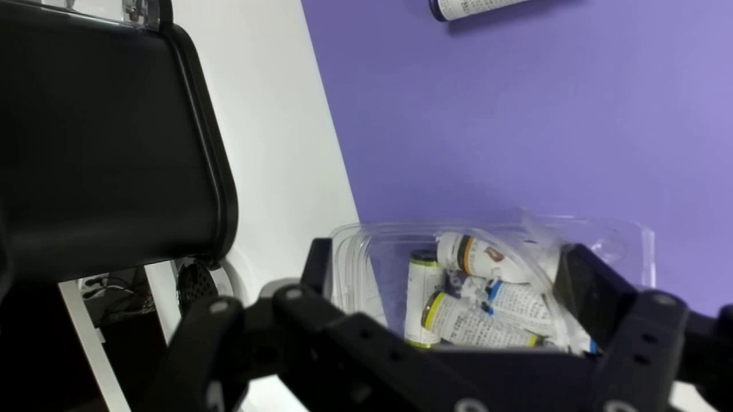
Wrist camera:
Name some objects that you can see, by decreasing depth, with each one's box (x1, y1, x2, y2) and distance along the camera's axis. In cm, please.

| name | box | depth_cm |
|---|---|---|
| black plastic bin | [0, 0, 238, 286] | 38.3 |
| white bottle | [404, 250, 444, 348] | 27.4 |
| white bottle | [437, 232, 529, 283] | 25.3 |
| white bottle | [421, 292, 543, 348] | 24.1 |
| white bottle | [486, 280, 555, 336] | 23.4 |

